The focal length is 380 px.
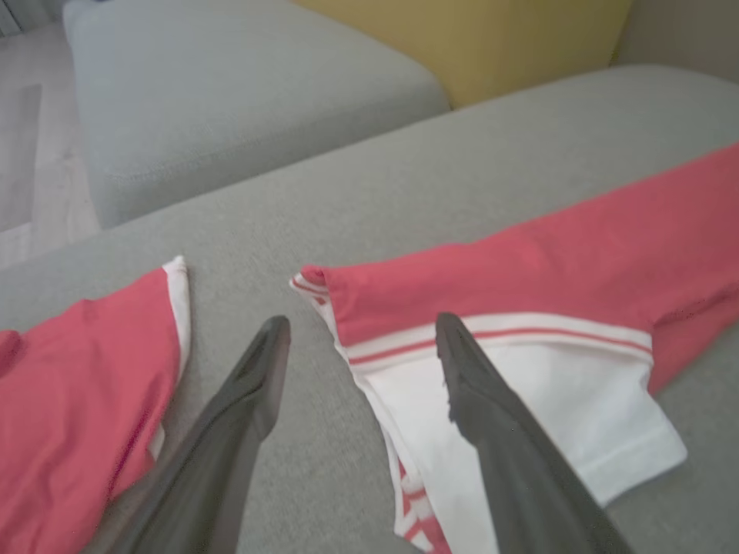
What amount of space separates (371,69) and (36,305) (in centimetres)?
54.5

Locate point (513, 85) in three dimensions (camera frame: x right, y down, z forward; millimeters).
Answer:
(231, -310, 617)

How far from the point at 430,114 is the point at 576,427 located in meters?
0.56

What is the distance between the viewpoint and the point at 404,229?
0.945 feet

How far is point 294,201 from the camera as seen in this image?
12.97 inches

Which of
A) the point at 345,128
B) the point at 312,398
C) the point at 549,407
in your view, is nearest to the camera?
the point at 549,407

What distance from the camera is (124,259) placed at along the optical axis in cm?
29.5

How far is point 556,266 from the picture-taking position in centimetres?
22.5

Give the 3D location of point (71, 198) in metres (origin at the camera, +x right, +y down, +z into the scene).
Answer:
(-0.833, -0.220, 1.017)

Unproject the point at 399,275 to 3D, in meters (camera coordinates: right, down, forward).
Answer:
(0.016, -0.001, 0.204)

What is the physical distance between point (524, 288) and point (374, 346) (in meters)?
0.09

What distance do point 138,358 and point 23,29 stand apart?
141.96 inches

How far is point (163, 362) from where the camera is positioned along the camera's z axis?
19.7 centimetres

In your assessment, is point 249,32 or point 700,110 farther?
point 249,32

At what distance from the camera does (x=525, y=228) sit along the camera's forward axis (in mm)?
262

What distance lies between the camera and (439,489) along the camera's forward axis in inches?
5.80

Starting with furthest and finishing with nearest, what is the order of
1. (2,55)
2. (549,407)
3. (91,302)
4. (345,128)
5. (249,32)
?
(2,55), (249,32), (345,128), (91,302), (549,407)

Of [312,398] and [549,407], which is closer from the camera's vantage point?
[549,407]

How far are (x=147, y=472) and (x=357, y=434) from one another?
103 millimetres

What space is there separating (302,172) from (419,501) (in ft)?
1.00

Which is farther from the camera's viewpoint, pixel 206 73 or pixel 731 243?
pixel 206 73

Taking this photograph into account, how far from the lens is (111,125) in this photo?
1.709 feet

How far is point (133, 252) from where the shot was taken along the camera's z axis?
0.985ft
